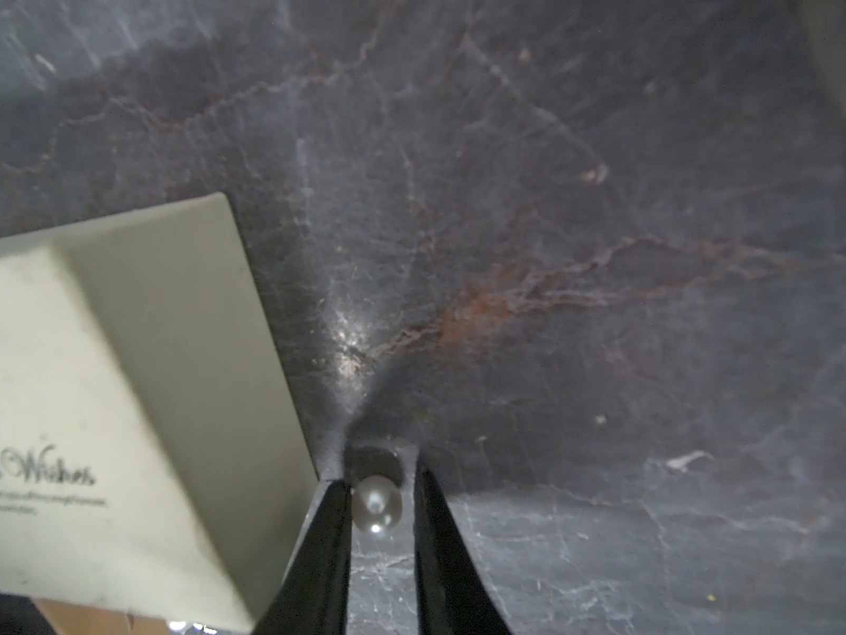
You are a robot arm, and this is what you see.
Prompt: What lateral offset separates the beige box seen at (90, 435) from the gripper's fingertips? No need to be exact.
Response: For the beige box seen at (90, 435): 5 centimeters to the left.

